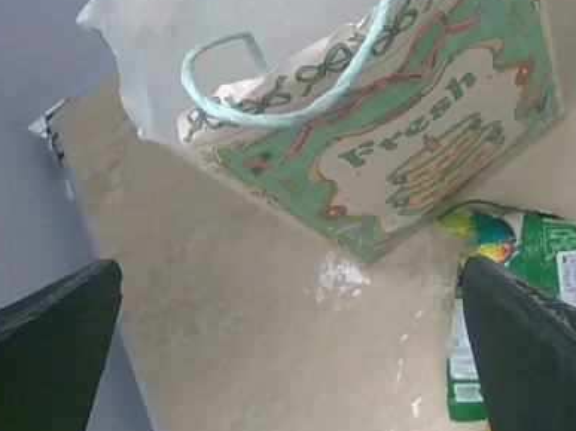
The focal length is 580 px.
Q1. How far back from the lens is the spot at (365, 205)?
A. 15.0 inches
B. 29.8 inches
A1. A.

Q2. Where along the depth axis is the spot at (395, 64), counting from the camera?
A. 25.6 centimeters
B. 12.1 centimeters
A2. A.

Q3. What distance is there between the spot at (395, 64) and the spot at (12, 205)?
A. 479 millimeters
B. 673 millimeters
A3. A.

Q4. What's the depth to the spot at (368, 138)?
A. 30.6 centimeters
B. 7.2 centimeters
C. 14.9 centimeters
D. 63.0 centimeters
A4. A.

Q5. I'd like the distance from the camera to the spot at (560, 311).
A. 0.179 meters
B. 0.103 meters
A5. B.

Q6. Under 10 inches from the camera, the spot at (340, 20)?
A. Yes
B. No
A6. B.

